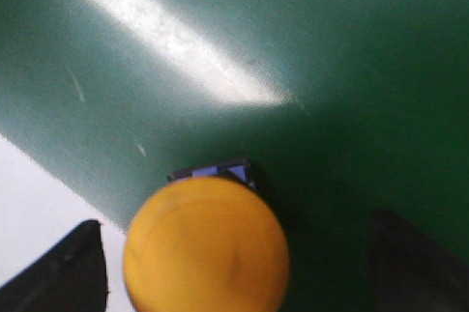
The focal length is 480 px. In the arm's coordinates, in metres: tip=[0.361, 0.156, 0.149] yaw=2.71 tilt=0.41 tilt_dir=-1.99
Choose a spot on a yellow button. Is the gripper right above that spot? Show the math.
Yellow button: at (206, 256)
Going straight down, the gripper lands at: (244, 252)
Error right in the image: about -0.008 m
Error up in the image: about 0.003 m
Image right, in the arm's axes = (cos(yaw), sin(yaw)) = (cos(2.71), sin(2.71)) = (-0.908, 0.418)
Image up, in the arm's axes = (-sin(yaw), cos(yaw)) = (-0.418, -0.908)
Move = error right * image right + error up * image up = -0.008 * (-0.908, 0.418) + 0.003 * (-0.418, -0.908) = (0.006, -0.006) m
Goal = tip + move = (0.361, 0.156) + (0.006, -0.006) = (0.367, 0.150) m
Distance to move = sqrt(0.006^2 + (-0.006)^2) = 0.008 m
Lined up (within 0.02 m)? 0.008 < 0.02, so yes
